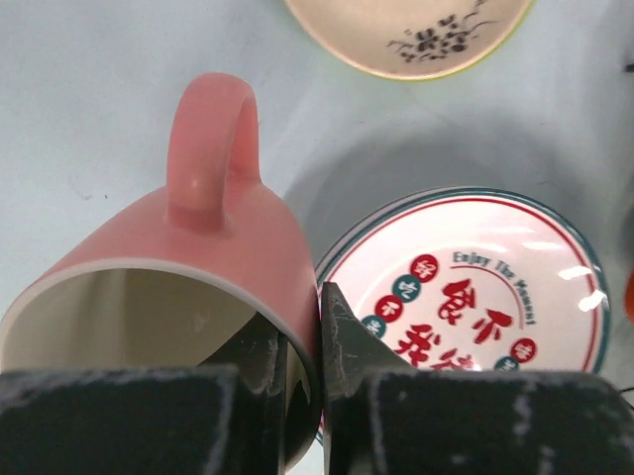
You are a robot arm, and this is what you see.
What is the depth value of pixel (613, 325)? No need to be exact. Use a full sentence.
In this image, the depth of pixel (613, 325) is roughly 31 centimeters.

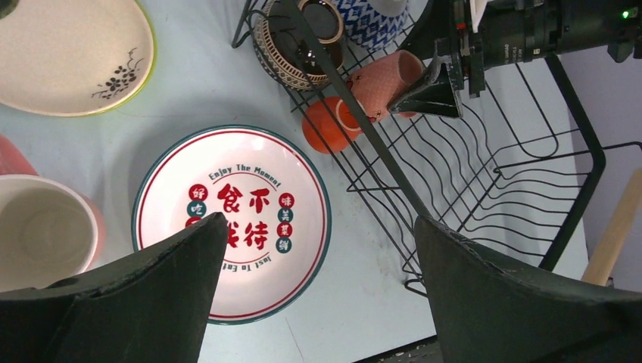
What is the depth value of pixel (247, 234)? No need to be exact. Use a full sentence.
In this image, the depth of pixel (247, 234) is roughly 35 centimeters.

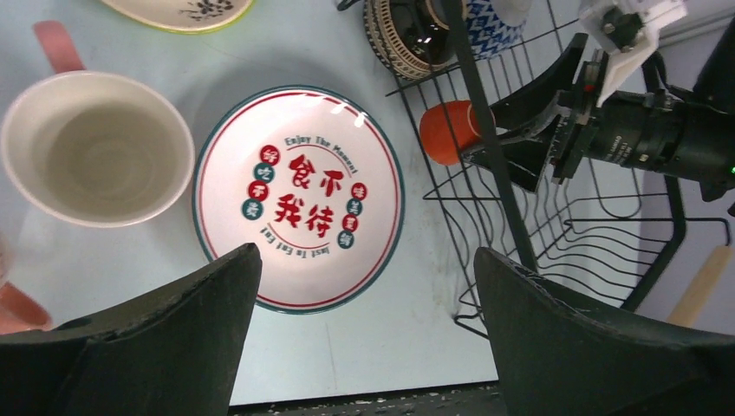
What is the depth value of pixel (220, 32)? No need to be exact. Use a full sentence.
In this image, the depth of pixel (220, 32) is roughly 32 centimeters.

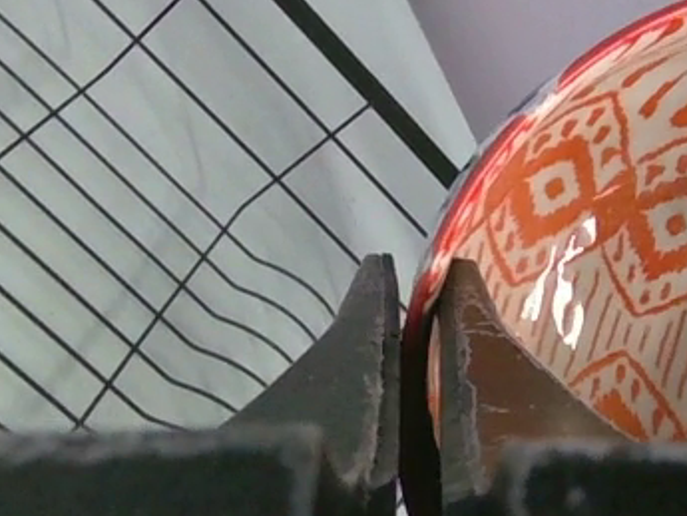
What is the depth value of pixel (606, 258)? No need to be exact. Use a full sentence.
In this image, the depth of pixel (606, 258) is roughly 16 centimeters.

